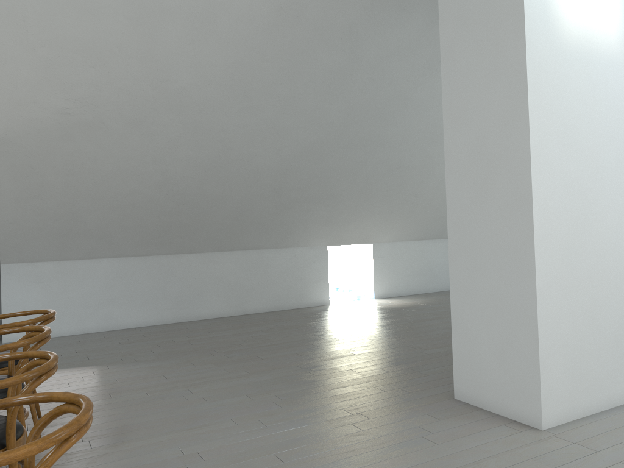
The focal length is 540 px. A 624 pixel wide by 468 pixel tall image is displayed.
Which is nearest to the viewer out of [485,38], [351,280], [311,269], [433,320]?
[485,38]

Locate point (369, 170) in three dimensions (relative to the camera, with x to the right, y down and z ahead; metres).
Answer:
(0.76, -0.62, 7.11)

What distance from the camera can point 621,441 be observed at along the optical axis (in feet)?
9.49

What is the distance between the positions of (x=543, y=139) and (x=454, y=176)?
2.11ft

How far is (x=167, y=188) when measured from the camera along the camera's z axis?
6.10 metres

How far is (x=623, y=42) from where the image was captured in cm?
359

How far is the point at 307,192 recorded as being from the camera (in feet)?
23.1

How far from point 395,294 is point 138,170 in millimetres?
4896

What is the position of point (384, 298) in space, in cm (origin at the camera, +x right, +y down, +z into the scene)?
(118, 131, 882)

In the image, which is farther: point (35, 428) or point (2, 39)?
point (2, 39)

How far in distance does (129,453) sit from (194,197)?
148 inches

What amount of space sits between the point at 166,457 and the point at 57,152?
3.41m

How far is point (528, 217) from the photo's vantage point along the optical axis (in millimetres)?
3131

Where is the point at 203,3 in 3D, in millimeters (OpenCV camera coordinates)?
(-893, -1761, 4435)

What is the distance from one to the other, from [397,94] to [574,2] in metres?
2.82

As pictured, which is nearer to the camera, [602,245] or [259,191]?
[602,245]

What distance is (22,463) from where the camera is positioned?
214 cm

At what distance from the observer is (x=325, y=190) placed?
714 centimetres

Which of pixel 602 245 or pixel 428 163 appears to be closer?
pixel 602 245

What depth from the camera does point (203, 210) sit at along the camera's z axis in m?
6.64

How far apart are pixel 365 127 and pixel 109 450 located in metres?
4.47

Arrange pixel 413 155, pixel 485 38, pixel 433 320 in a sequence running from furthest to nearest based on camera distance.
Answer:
pixel 413 155, pixel 433 320, pixel 485 38

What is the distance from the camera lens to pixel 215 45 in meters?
4.79
